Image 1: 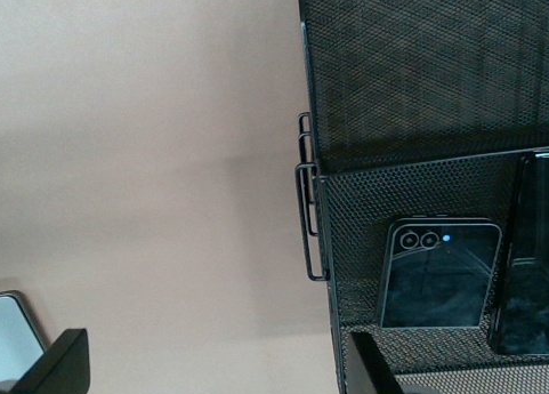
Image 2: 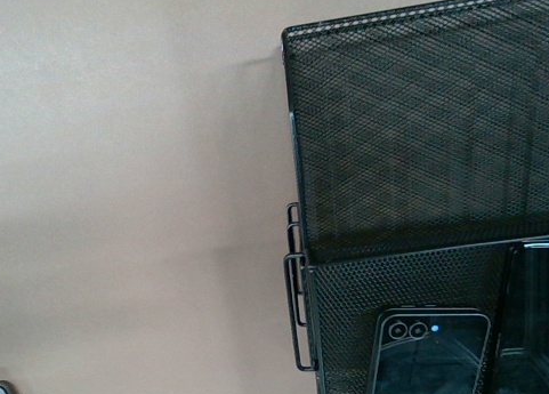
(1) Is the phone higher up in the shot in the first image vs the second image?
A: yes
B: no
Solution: A
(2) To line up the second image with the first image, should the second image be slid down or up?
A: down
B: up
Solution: B
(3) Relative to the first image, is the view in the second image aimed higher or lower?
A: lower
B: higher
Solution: B
